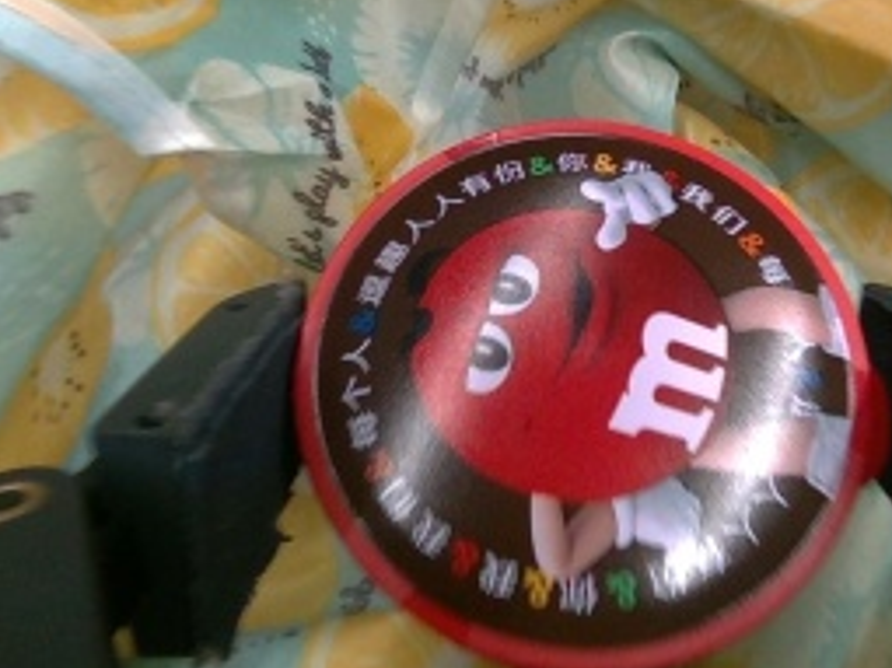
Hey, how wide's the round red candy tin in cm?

5.6 centimetres.

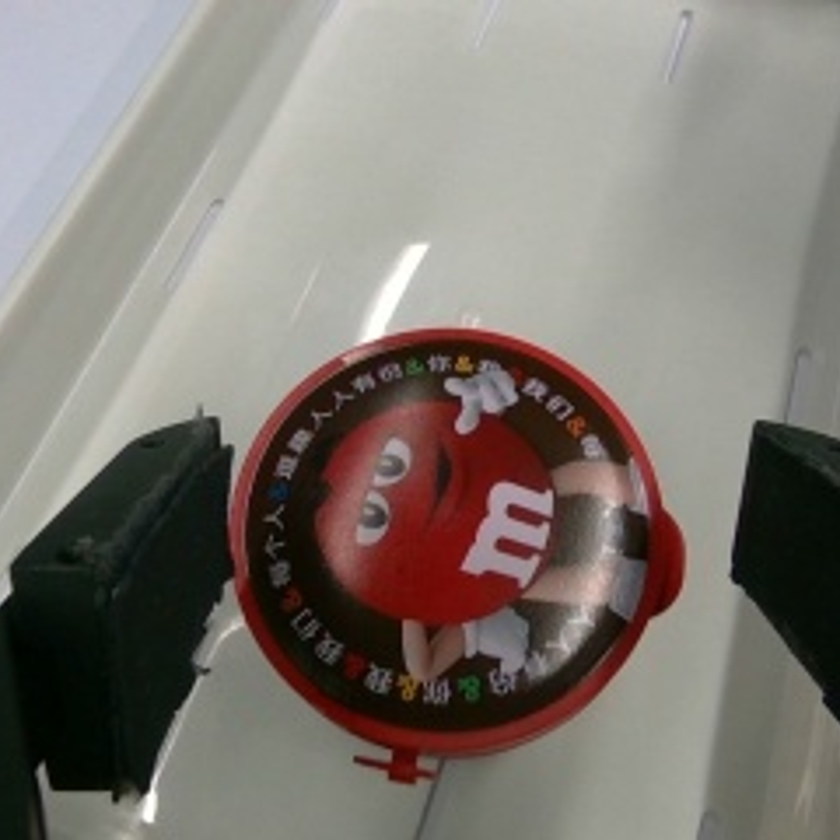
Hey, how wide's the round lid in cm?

6.3 centimetres.

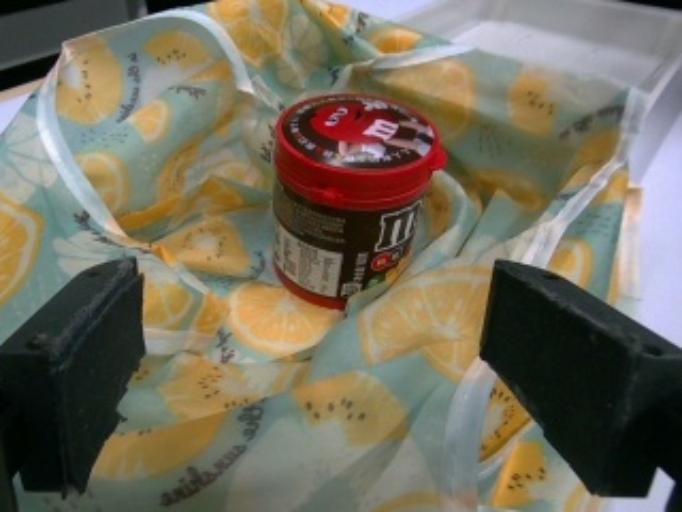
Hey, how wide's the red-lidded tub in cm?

5.7 centimetres.

